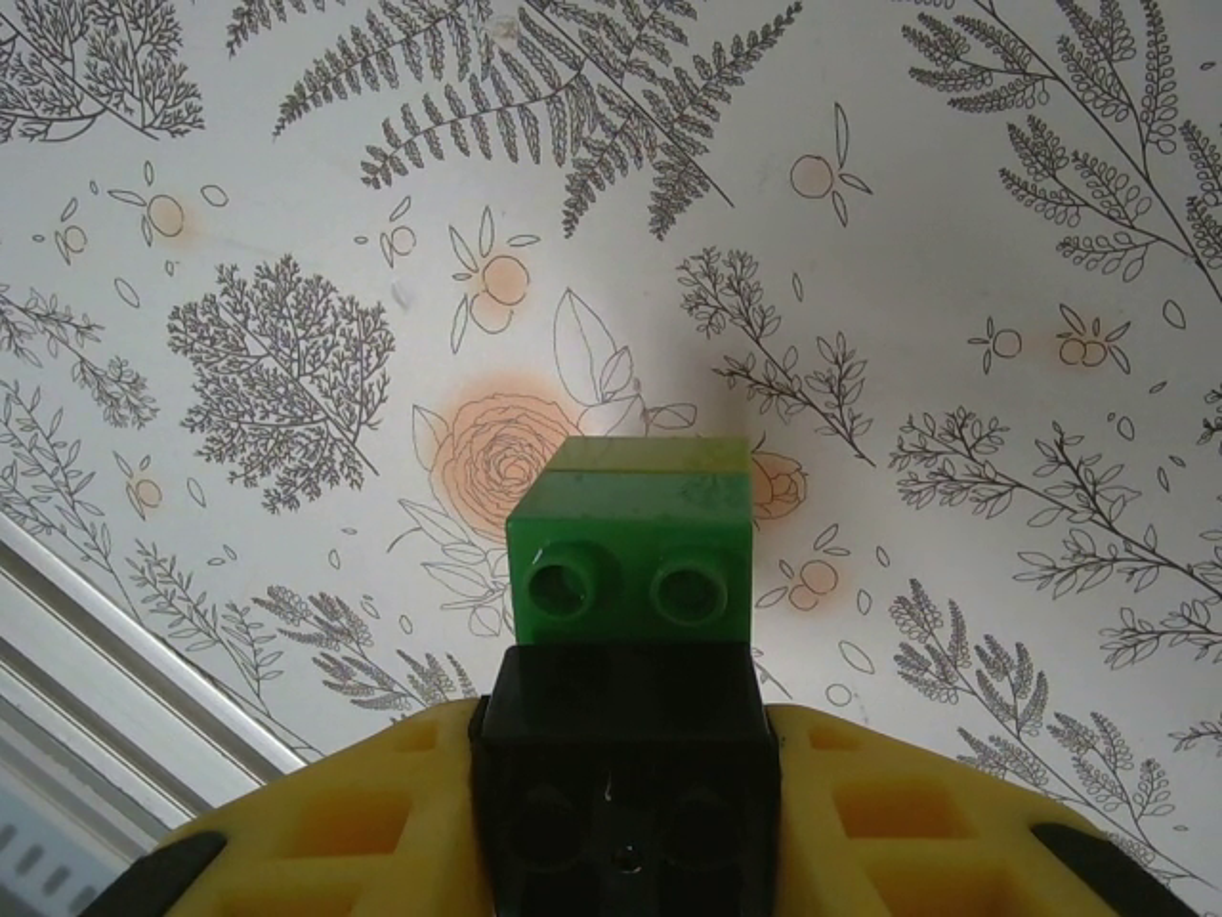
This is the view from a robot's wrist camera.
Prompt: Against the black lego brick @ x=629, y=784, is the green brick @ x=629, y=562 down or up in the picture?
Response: up

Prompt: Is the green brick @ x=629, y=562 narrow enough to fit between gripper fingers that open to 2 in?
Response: yes

